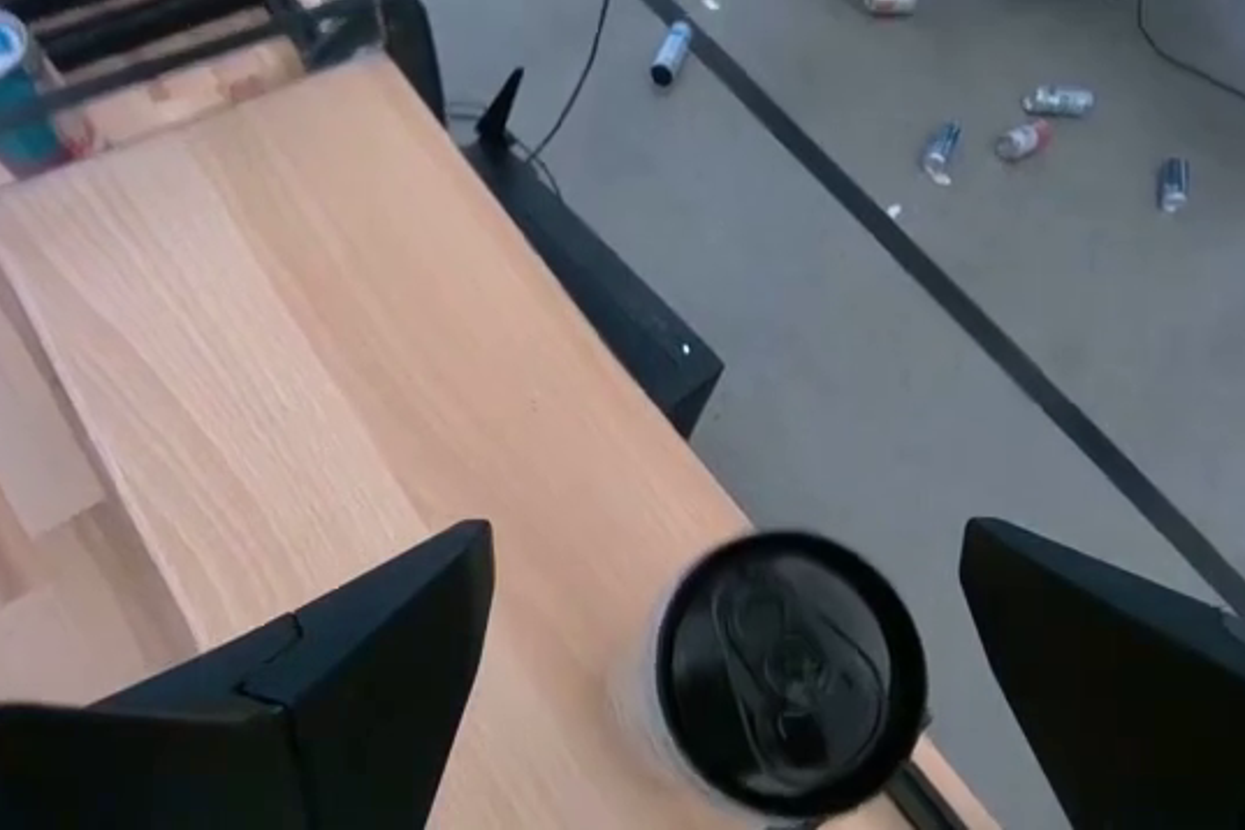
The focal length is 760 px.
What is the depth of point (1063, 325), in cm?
162.6
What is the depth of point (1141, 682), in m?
0.073
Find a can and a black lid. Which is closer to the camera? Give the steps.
Can: at (675, 49), depth ≈ 176.8 cm
Black lid: at (789, 641), depth ≈ 15.0 cm
Depths: 15.0 < 176.8
Closer: black lid
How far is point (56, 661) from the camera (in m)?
0.389
